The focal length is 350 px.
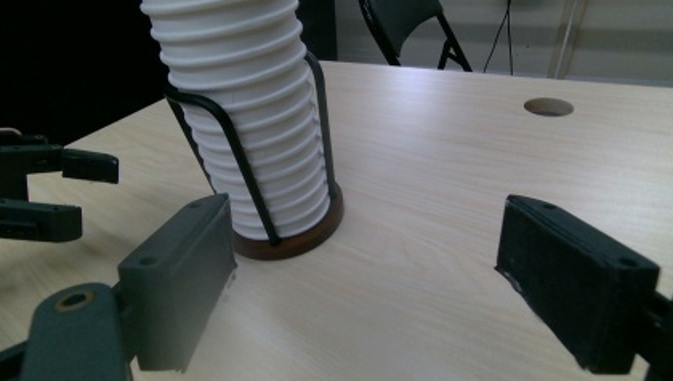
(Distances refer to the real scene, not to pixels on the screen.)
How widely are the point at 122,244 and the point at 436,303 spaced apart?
0.262 meters

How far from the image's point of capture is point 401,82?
501mm

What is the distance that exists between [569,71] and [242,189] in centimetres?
163.8

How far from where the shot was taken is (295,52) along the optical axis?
0.677 ft

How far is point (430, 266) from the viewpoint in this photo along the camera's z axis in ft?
0.778

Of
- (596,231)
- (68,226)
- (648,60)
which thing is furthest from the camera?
(648,60)

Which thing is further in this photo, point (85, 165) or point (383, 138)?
point (383, 138)

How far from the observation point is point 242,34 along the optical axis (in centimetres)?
17.8

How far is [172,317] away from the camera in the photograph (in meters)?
0.067

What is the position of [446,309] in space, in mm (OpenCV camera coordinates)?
(66, 72, 210)

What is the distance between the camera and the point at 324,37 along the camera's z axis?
1460 mm

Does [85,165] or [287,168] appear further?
[85,165]

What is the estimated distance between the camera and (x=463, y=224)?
0.264m

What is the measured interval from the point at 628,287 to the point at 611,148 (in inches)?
12.86

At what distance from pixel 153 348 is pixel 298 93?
173 millimetres

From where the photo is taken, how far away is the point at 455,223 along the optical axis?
0.872 feet

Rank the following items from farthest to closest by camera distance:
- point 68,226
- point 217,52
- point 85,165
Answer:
point 85,165
point 68,226
point 217,52

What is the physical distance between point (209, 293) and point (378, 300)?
6.20 inches

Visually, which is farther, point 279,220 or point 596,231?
point 279,220

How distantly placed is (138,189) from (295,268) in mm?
221

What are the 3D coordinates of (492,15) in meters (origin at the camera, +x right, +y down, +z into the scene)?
(0.646, -0.726, 1.435)

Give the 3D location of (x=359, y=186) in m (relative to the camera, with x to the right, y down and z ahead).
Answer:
(0.021, -0.004, 0.318)

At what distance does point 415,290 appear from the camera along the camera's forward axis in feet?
0.733
